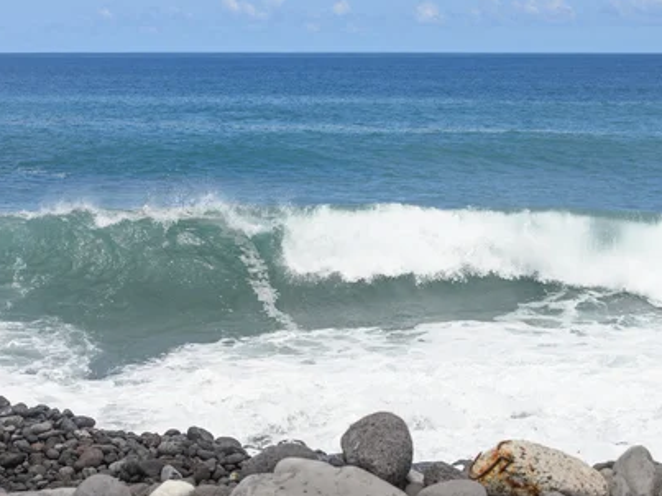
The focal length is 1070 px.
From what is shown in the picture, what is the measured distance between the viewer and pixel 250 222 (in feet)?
69.3

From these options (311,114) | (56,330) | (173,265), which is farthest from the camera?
(311,114)

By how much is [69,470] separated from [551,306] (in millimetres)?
9780

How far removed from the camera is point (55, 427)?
33.6 feet

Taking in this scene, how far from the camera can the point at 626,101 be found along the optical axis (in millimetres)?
56696

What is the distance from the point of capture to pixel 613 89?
228 ft

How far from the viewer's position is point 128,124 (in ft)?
136

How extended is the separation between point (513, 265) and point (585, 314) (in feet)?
10.6

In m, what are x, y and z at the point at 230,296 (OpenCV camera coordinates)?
(-1.64, 0.79, 17.50)

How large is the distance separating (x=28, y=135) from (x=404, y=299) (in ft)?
73.8

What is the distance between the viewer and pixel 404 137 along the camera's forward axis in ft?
116

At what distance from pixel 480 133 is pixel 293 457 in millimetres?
29186

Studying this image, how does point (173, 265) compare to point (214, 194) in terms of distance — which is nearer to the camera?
point (173, 265)

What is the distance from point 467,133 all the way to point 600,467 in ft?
93.6

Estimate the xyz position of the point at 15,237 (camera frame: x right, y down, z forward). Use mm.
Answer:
(-5806, -197, 19629)

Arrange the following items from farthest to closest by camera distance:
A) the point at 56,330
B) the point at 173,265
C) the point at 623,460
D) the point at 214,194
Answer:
the point at 214,194 → the point at 173,265 → the point at 56,330 → the point at 623,460

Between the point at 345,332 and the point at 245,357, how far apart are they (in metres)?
1.97

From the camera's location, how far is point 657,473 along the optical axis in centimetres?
797

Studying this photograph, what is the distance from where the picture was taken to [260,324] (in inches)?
625

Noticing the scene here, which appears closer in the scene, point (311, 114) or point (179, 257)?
point (179, 257)

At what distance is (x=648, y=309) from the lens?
16932 millimetres

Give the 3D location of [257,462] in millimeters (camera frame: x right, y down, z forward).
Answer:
(-585, 1697, 8472)

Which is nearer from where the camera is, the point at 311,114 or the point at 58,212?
the point at 58,212
